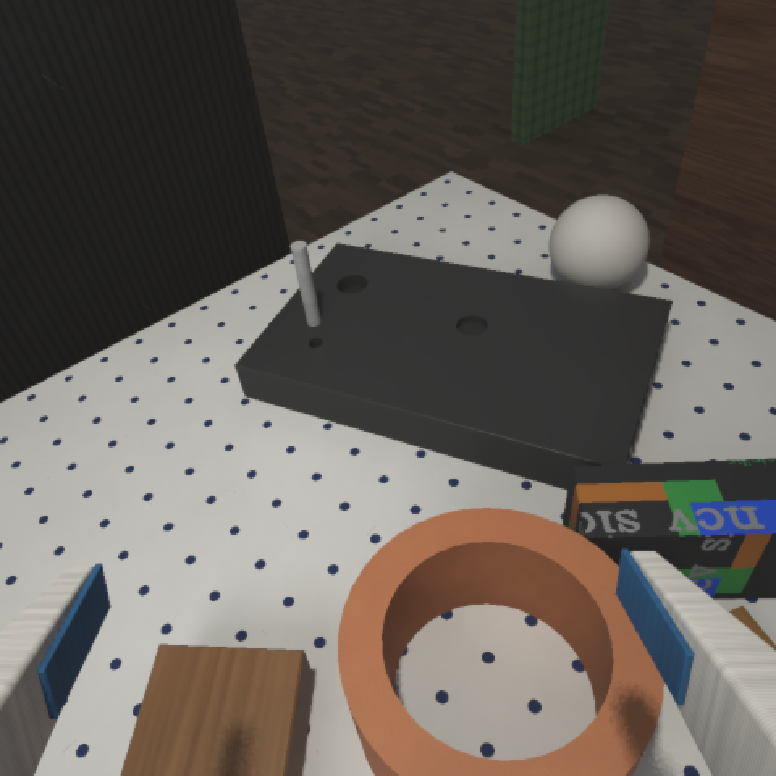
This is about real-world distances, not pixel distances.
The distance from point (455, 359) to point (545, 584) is 5.4 inches.
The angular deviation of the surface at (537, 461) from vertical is 0 degrees.
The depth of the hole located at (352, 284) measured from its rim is 0.3 inches.
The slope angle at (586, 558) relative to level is 0 degrees.
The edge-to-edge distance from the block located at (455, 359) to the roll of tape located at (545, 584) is 2.0 inches.
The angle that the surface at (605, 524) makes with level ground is 0 degrees.
